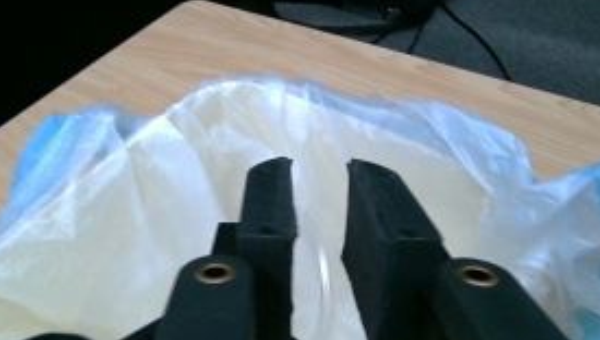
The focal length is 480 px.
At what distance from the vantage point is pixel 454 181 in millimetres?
166

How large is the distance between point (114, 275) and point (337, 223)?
0.102 m

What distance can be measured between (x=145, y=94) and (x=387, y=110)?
358mm

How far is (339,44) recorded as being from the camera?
0.488 m

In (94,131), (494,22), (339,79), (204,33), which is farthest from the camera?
(494,22)

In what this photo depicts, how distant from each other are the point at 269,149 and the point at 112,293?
0.317 feet

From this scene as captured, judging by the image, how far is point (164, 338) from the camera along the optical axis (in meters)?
0.057

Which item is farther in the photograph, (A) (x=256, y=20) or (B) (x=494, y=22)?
(B) (x=494, y=22)

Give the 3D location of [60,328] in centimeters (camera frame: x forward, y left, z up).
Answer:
(18.4, 9.5, -6.3)

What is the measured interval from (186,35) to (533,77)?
3.911ft

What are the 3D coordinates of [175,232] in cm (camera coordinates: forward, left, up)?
(21.8, 5.8, -2.9)

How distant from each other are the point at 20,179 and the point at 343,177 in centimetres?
13.5

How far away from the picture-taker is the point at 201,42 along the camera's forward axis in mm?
532

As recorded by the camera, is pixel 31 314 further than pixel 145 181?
No

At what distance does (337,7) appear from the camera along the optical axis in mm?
1700

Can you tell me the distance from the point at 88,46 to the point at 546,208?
3.571 ft

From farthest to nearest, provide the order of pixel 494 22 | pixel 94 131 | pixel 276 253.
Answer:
pixel 494 22 → pixel 94 131 → pixel 276 253

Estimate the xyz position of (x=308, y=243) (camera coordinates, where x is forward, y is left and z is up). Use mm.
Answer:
(235, -4, -36)

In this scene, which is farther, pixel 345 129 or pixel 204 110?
pixel 204 110

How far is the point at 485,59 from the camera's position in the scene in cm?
150.0

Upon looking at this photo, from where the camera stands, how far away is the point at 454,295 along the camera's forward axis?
0.221ft

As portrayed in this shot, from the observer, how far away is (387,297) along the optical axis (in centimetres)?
7.8

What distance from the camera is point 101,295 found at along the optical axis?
0.649ft
